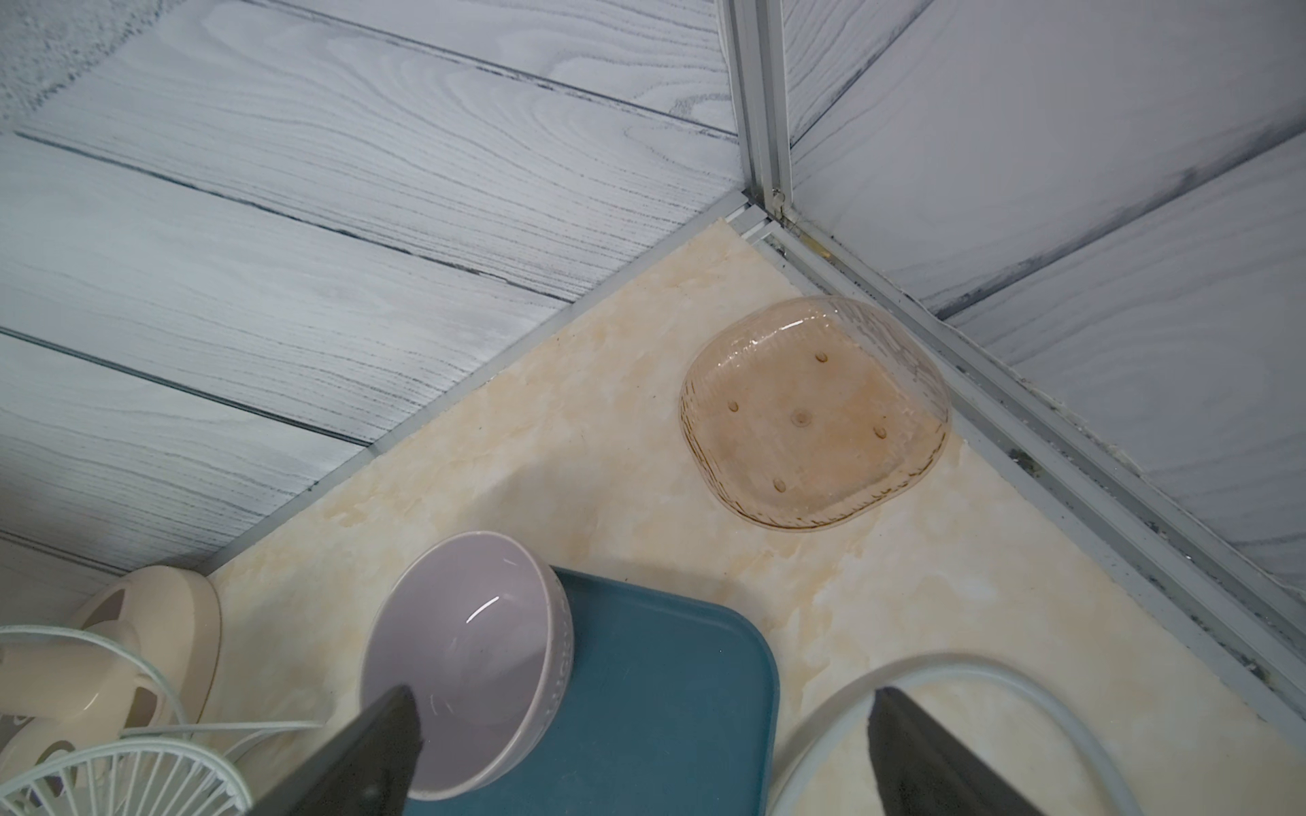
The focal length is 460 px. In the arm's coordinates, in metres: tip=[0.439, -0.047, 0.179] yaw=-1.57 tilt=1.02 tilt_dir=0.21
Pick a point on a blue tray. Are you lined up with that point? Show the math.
Blue tray: at (660, 735)
Spot straight below the gripper: (754, 701)
Offset right in the image ≈ -0.048 m
Offset up in the image ≈ -0.015 m
Image right, in the arm's axes = (cos(yaw), sin(yaw)) = (cos(-1.57), sin(-1.57)) = (0.001, -1.000)
Image up, in the arm's axes = (-sin(yaw), cos(yaw)) = (1.000, 0.001)
Move = offset right × image right + offset up × image up = -0.048 × (0.001, -1.000) + (-0.015) × (1.000, 0.001) = (-0.015, 0.048) m
Goal = tip + move = (0.439, -0.047) + (-0.015, 0.048) = (0.424, 0.001) m
Distance to move = √((-0.015)² + 0.048²) = 0.050 m
Lined up (within 0.02 m)? 0.050 ≥ 0.02, so no
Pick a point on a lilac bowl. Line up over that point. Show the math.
Lilac bowl: at (469, 638)
Spot straight below the gripper: (754, 701)
Offset right in the image ≈ -0.160 m
Offset up in the image ≈ 0.029 m
Image right, in the arm's axes = (cos(yaw), sin(yaw)) = (cos(-1.57), sin(-1.57)) = (0.001, -1.000)
Image up, in the arm's axes = (-sin(yaw), cos(yaw)) = (1.000, 0.001)
Move = offset right × image right + offset up × image up = -0.160 × (0.001, -1.000) + 0.029 × (1.000, 0.001) = (0.029, 0.160) m
Goal = tip + move = (0.439, -0.047) + (0.029, 0.160) = (0.468, 0.113) m
Distance to move = √(0.029² + 0.160²) = 0.163 m
Already lined up (within 0.02 m)? 0.163 ≥ 0.02, so no
